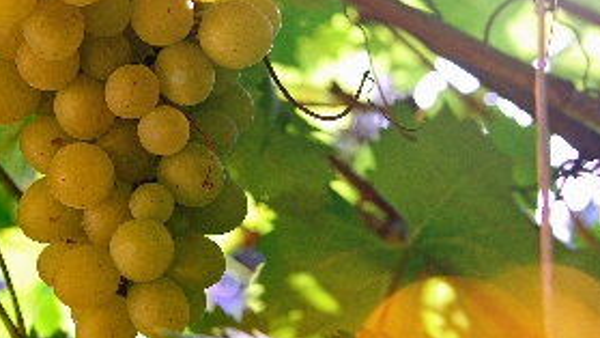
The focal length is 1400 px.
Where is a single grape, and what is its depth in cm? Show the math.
Location: (235, 33)
Edges: (201, 22), (269, 44)
Size in the image = sqrt((269 - 201)^2 + (44 - 22)^2) = 71 px
Physical size ≈ 2.0 cm
Distance from the camera = focal length * physical size / size in the image = 1400 * 2.0 / 71 = 39.4 cm
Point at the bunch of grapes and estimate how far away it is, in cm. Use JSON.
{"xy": [119, 106], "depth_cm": 38.2}
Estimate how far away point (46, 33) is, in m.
0.38
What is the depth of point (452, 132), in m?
0.49
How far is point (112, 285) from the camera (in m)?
0.38
